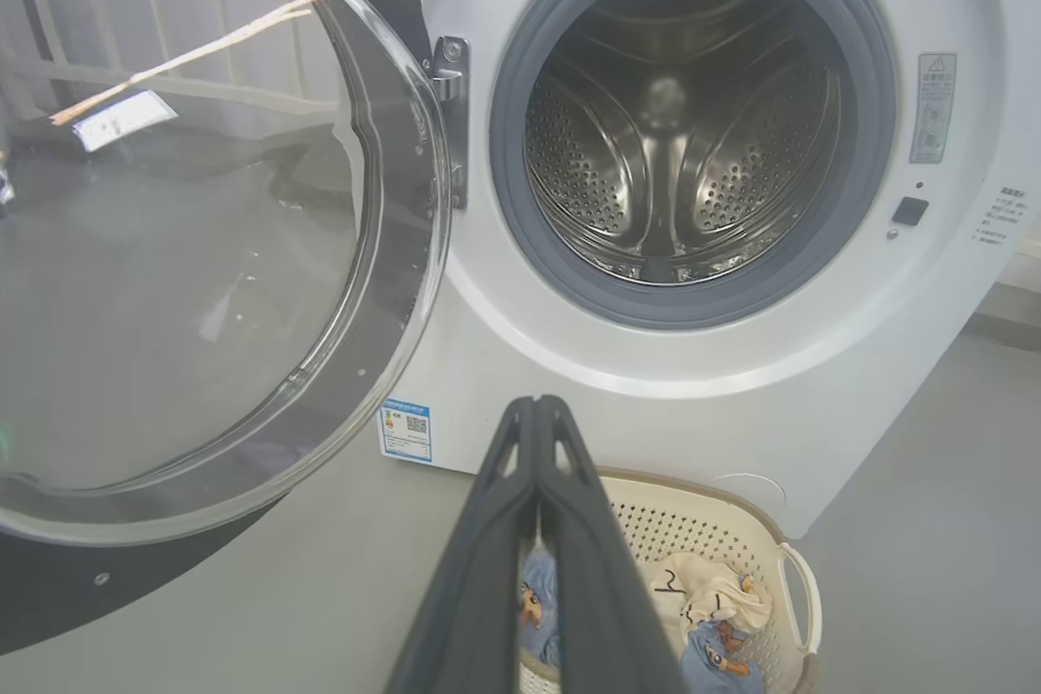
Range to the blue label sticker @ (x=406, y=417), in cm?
The blue label sticker @ (x=406, y=417) sits about 58 centimetres away.
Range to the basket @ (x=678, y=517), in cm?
The basket @ (x=678, y=517) sits about 55 centimetres away.
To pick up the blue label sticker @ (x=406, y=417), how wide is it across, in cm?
6 centimetres
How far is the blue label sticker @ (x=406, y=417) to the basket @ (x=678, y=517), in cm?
That's roughly 33 centimetres.
